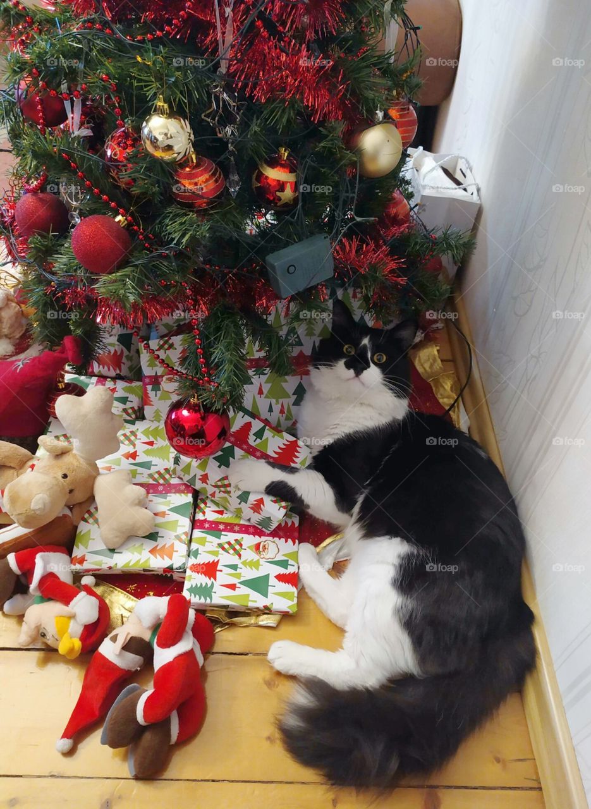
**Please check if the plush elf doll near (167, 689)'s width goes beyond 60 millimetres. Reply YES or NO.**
YES

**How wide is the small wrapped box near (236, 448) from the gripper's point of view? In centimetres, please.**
16.6 centimetres

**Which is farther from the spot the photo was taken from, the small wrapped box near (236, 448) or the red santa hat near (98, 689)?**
the small wrapped box

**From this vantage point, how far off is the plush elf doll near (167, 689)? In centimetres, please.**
83.1 centimetres

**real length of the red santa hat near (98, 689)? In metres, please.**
0.142 metres

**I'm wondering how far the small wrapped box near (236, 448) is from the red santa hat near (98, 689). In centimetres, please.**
35.4 centimetres

